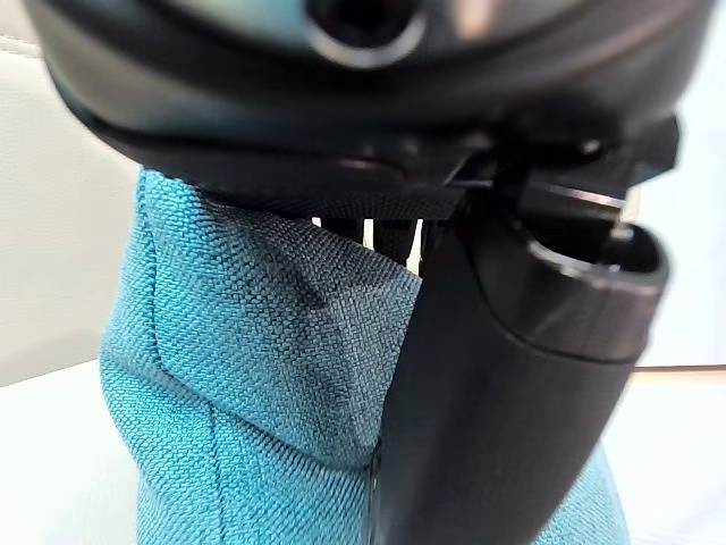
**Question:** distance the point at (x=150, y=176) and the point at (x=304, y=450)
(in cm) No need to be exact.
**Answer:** About 6 cm.

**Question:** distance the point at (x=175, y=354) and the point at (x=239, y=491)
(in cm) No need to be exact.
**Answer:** About 3 cm.

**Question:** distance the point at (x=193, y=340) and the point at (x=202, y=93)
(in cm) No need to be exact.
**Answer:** About 4 cm.

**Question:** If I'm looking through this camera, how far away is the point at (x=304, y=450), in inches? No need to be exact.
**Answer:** About 3 in.

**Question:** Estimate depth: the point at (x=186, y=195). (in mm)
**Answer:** About 63 mm.

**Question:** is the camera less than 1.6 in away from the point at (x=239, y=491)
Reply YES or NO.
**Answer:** NO.

